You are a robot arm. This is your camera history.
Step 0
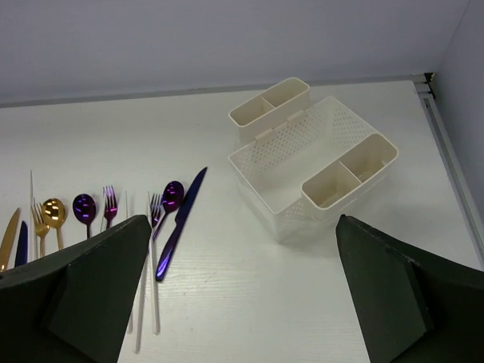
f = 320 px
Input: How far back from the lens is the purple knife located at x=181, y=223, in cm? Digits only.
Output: 52.4
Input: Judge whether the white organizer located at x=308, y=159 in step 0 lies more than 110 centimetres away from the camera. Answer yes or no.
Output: no
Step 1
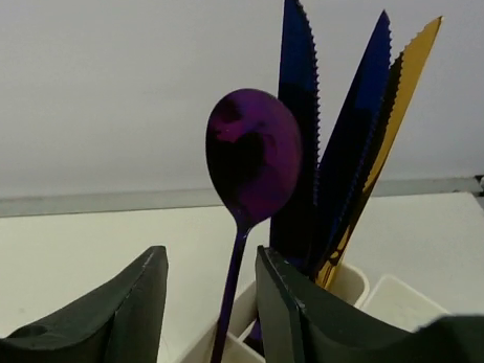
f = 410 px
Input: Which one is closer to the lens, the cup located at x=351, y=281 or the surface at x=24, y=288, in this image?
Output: cup located at x=351, y=281
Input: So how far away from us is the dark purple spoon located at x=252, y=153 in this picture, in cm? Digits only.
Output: 15.0
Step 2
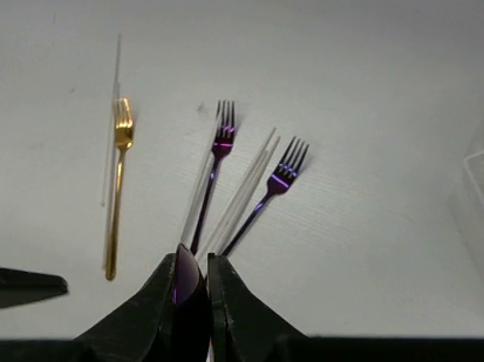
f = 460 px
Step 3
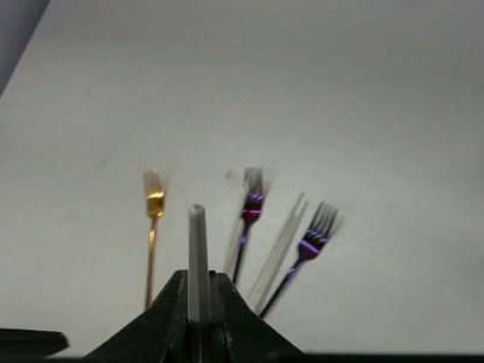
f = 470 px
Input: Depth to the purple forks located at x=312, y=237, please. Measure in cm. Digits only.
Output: 47.8
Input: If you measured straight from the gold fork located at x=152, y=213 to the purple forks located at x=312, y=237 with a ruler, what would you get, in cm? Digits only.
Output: 20.0
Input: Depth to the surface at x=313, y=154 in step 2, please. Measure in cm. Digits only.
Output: 47.4
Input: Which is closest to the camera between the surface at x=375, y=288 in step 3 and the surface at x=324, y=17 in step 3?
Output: surface at x=375, y=288 in step 3
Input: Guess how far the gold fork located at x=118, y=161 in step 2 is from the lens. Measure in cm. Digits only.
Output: 53.7
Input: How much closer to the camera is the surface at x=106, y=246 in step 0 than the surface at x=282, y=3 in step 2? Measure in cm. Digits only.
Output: 43.4
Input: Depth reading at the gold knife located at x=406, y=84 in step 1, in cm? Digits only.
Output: 17.3
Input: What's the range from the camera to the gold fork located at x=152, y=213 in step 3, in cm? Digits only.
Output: 56.2
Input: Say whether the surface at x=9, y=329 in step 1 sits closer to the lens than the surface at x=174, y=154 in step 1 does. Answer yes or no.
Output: yes
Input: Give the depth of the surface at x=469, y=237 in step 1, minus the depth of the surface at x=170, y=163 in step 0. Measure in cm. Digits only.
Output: -18.8
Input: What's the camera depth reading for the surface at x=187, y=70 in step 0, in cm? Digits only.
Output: 68.3
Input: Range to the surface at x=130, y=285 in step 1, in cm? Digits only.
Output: 10.0
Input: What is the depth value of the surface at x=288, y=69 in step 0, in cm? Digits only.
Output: 66.9
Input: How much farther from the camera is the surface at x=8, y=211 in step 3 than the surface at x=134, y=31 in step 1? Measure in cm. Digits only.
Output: 37.3
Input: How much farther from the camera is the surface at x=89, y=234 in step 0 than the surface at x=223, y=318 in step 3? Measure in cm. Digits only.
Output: 43.5
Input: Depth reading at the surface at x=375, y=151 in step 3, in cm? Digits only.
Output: 49.4
